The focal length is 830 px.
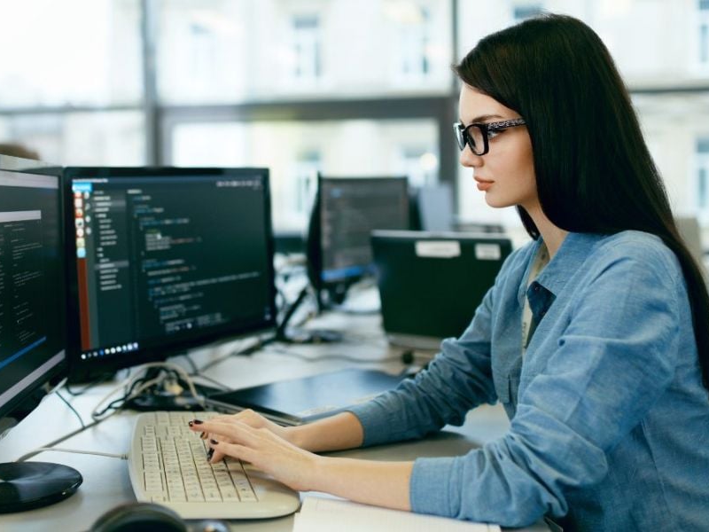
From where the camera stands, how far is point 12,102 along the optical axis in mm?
4892

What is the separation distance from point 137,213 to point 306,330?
1.01 meters

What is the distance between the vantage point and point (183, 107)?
15.5ft

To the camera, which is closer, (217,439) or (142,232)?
(217,439)

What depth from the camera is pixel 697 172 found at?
429 centimetres

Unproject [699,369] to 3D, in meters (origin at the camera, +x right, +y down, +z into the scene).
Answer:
(0.43, 0.13, 1.05)

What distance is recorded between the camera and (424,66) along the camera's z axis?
4.50 meters

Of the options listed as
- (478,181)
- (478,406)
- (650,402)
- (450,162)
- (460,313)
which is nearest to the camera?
(650,402)

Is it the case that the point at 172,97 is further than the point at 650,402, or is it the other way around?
the point at 172,97

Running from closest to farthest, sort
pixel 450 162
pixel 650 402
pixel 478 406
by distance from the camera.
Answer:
pixel 650 402 < pixel 478 406 < pixel 450 162

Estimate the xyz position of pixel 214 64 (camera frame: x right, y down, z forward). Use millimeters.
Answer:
(-801, -1157, 4745)

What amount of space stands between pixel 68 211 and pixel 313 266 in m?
1.18

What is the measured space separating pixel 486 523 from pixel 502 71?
0.56 metres

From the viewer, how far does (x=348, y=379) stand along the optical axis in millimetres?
1659

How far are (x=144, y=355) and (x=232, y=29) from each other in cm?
358

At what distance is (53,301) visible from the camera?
3.91 ft

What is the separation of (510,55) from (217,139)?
151 inches

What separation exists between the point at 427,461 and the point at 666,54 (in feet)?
12.6

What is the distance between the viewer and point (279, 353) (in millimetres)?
2092

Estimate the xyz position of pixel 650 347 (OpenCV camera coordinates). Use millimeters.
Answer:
(317, 87, 903)

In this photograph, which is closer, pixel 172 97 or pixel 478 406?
pixel 478 406

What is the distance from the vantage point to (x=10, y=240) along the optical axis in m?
1.00

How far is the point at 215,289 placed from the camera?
164 centimetres
